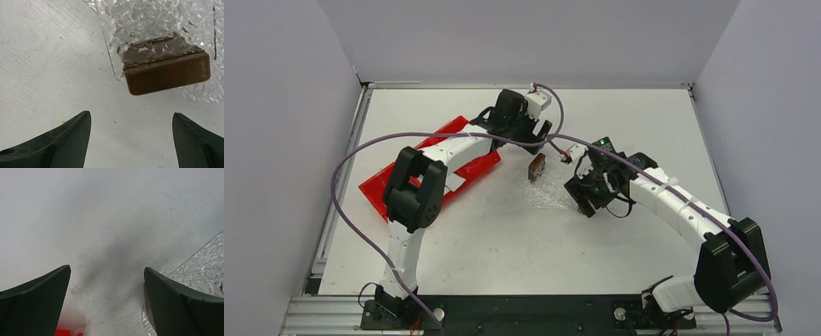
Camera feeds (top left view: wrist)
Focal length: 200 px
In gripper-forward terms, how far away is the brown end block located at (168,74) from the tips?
0.013 m
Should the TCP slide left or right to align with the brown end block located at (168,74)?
right
